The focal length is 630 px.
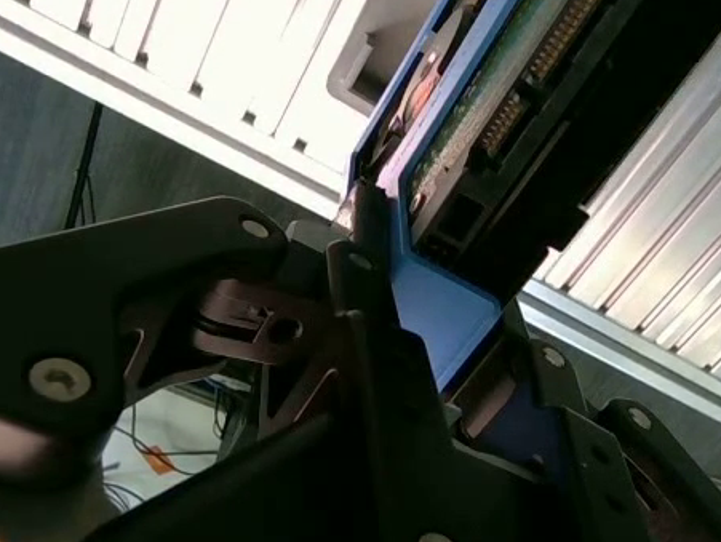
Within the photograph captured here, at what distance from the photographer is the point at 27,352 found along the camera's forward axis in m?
0.071

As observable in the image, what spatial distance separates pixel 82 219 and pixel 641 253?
1132mm

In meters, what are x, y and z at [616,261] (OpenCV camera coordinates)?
(0.202, -0.007, 0.493)

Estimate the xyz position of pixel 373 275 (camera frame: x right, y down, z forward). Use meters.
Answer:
(0.002, 0.001, 0.112)

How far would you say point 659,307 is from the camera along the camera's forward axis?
1.681ft

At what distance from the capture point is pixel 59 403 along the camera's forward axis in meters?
0.068

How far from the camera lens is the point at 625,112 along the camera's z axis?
112 millimetres

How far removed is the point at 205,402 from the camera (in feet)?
4.676

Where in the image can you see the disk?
[507,74]

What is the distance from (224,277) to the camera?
0.342 ft

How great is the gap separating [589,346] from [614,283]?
0.202 ft

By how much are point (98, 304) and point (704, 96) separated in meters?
0.462

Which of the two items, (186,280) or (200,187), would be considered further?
(200,187)

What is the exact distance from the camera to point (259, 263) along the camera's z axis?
0.354 feet

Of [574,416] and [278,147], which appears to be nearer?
[574,416]

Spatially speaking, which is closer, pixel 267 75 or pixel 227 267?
pixel 227 267

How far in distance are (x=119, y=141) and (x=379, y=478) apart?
1366mm

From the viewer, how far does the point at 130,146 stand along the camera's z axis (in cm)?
131.5
